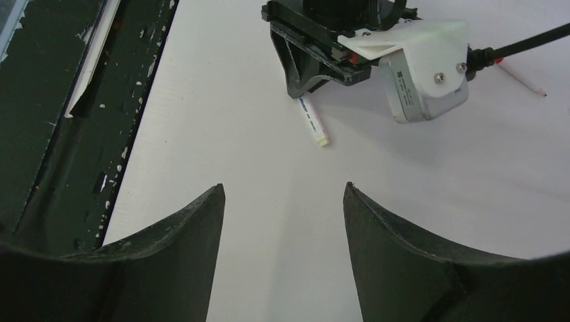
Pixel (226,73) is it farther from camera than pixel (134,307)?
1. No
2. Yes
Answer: 2
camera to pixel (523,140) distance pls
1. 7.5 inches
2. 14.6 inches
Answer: 2
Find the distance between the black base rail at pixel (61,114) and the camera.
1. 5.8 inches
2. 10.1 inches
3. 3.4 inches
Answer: 2
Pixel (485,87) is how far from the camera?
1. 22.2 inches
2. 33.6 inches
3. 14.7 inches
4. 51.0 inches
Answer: 3
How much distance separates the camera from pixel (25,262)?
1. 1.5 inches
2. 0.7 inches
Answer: 1
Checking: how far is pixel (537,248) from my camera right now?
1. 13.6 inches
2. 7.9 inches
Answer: 1
